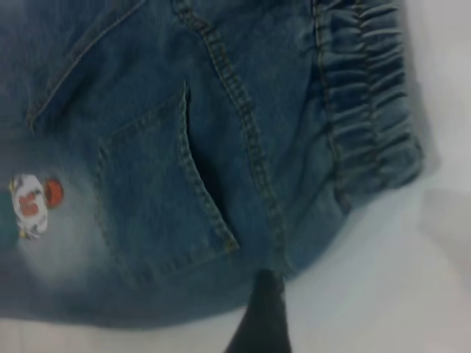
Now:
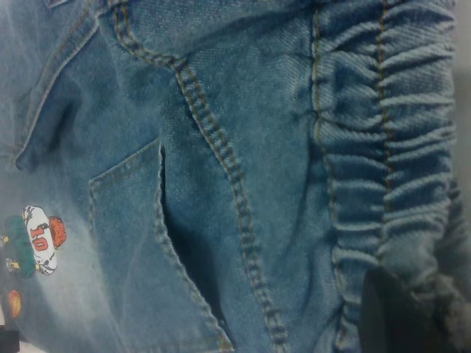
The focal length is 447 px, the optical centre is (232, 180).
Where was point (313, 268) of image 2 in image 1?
[306, 158]
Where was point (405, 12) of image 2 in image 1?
out of view
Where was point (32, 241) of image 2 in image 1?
[19, 209]
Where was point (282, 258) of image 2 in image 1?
[283, 158]
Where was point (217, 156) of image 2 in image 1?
[231, 97]
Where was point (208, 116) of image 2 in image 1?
[227, 67]
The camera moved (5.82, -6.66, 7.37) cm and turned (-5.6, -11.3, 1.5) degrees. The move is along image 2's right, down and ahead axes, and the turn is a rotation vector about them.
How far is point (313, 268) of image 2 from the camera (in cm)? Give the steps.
Same point in image 1: (306, 158)
Lens distortion: small
With the camera's turn undone = (306, 158) rotated by (5.6, 11.3, -1.5) degrees = (401, 108)
Parallax in y = 108 - 268 = -160 px
Pixels from centre = 108 - 180 = -72 px
Depth = (focal length * move down - pixels from centre * move ahead) / parallax = (447 * (-6.66) - (-72) * 7.37) / (-160) = (-2977.02 - (-530.64)) / (-160) = -2446.38 / (-160) = 15.3 cm
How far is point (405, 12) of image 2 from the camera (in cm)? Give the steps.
Same point in image 1: out of view, so can't triangulate
Estimated depth: about 11.7 cm
